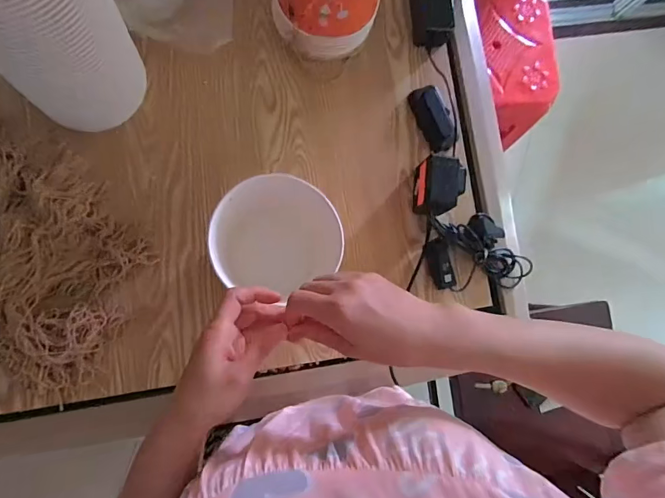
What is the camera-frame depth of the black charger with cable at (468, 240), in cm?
63.9
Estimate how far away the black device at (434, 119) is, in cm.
67.5
